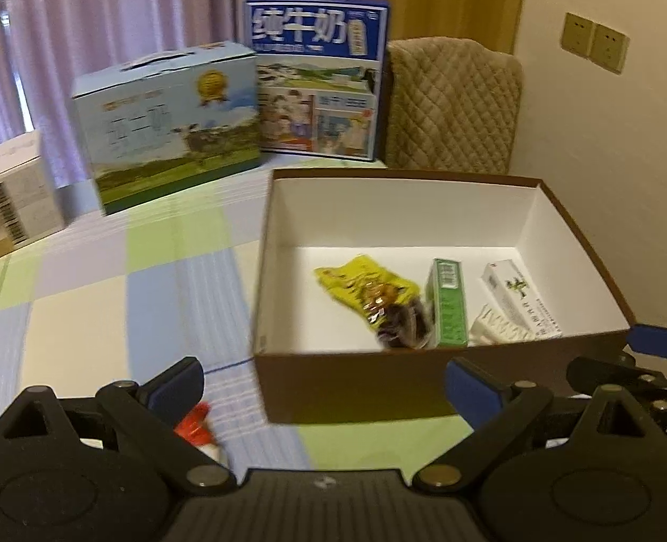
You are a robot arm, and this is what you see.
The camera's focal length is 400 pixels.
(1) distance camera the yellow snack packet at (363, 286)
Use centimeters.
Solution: It's roughly 45 centimeters from the lens.
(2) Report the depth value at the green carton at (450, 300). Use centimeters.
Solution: 38 centimeters, roughly.
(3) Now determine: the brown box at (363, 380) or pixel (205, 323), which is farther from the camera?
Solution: Pixel (205, 323) is further.
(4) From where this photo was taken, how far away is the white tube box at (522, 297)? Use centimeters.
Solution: I'd estimate 43 centimeters.
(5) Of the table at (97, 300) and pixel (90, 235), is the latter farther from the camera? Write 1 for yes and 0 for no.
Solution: 1
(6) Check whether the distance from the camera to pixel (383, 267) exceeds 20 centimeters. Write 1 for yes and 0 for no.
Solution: 1
